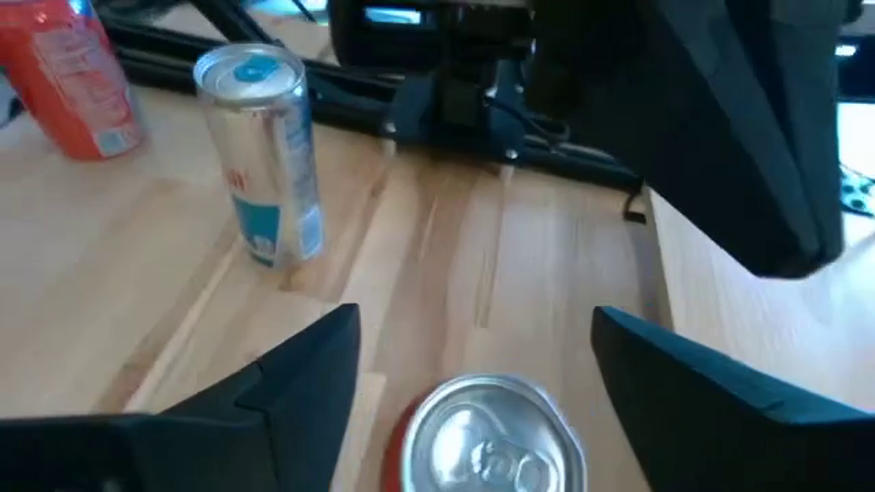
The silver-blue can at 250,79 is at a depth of 215 millimeters.
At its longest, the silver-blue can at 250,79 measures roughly 137 millimeters.
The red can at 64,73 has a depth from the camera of 288 millimeters.
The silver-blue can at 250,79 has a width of 48 millimeters.
